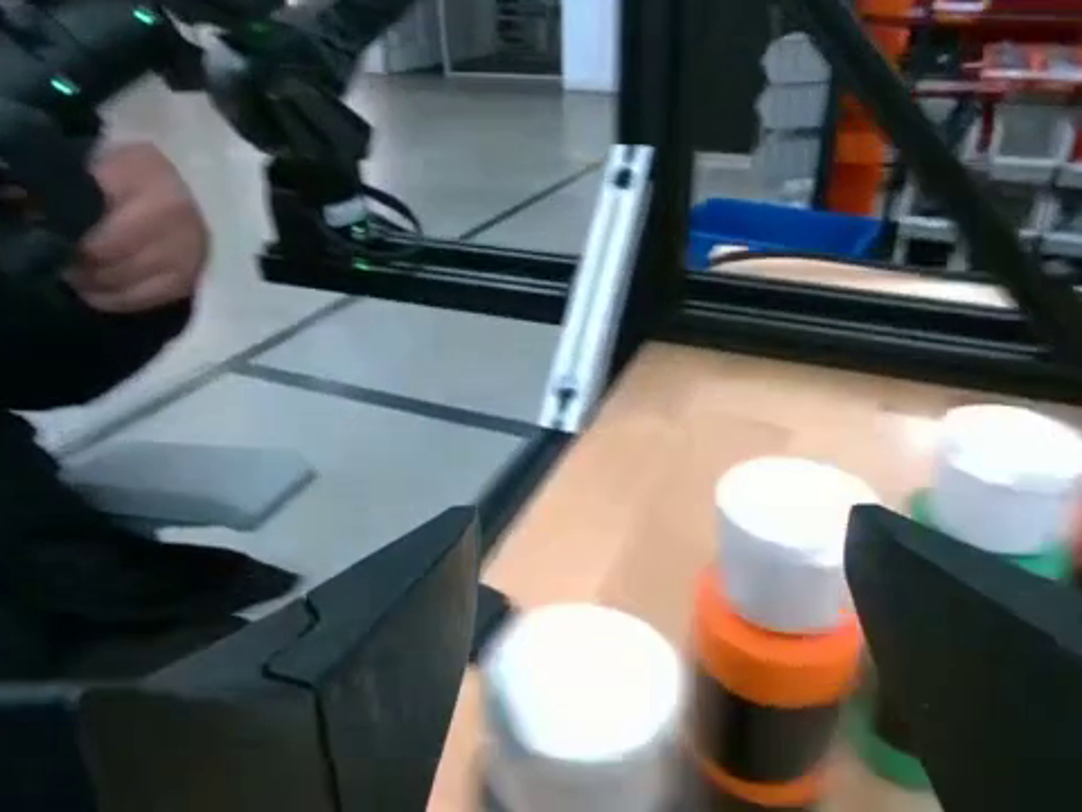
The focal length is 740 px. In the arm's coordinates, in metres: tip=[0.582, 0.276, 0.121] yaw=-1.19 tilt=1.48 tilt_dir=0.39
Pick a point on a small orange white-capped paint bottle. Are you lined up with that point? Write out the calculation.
Small orange white-capped paint bottle: pixel (781, 610)
Going straight down, the gripper lands: below the picture
Gap right in the picture ≈ 0.023 m
Gap up in the picture ≈ 0.014 m
Picture right, in the arm's axes = (cos(yaw), sin(yaw)) = (cos(-1.19), sin(-1.19)) = (0.372, -0.928)
Picture up, in the arm's axes = (-sin(yaw), cos(yaw)) = (0.928, 0.372)
Move = gap right × picture right + gap up × picture up = 0.023 × (0.372, -0.928) + 0.014 × (0.928, 0.372) = (0.022, -0.016) m
Target = tip + move = (0.582, 0.276) + (0.022, -0.016) = (0.604, 0.260) m
Length of the move = √(0.022² + (-0.016)²) = 0.027 m
Lined up (within 0.02 m)? 0.027 ≥ 0.02, so no
